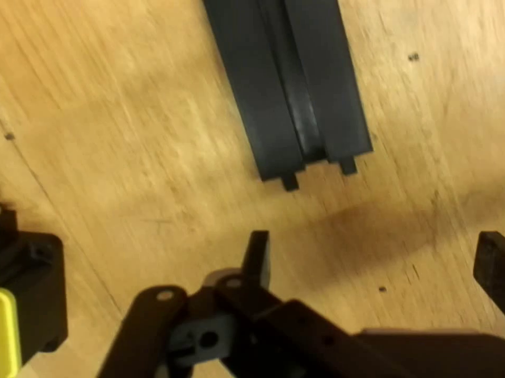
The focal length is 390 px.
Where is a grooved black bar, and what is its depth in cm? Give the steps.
Pixel: (235, 19)
Opposite edges: (232, 91), (278, 77)
Span in pixels = √((278 − 232)² + (91 − 77)²) = 48 px
True span ≈ 2.5 cm
Distance from the camera = focal length × true span ÷ span in pixels = 390 × 2.5 ÷ 48 = 20.3 cm
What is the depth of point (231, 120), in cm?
22.0
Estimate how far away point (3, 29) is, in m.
0.21
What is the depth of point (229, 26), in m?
0.20
